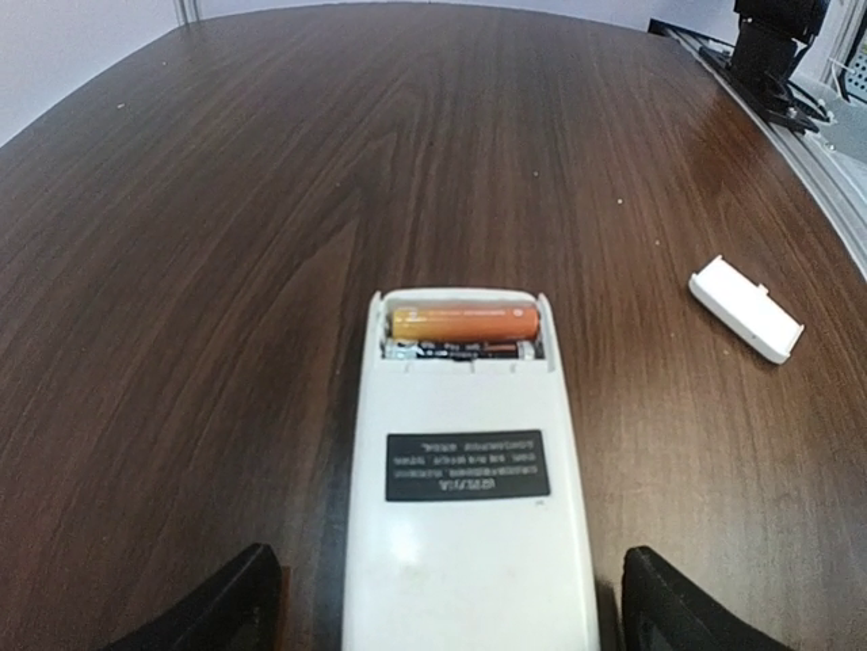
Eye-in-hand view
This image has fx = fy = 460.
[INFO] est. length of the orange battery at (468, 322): 4.3 centimeters
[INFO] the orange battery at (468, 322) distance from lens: 13.2 centimeters
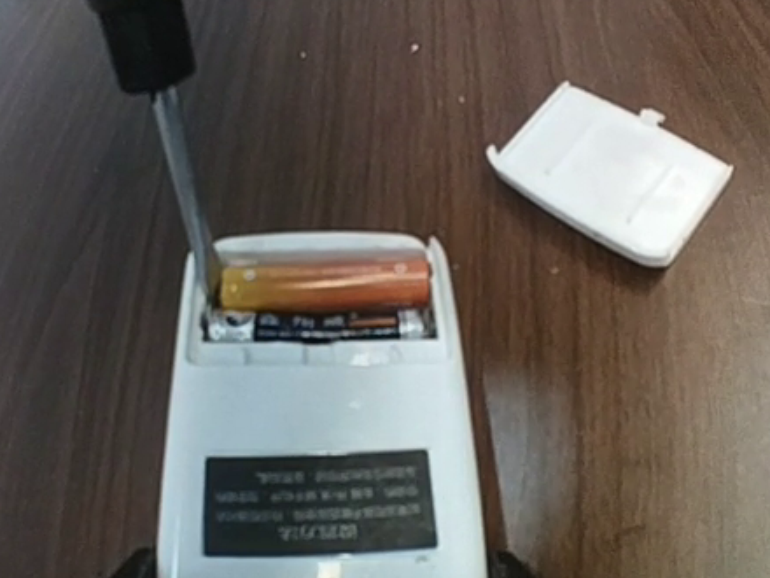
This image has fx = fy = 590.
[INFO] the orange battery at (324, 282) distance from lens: 11.6 centimeters
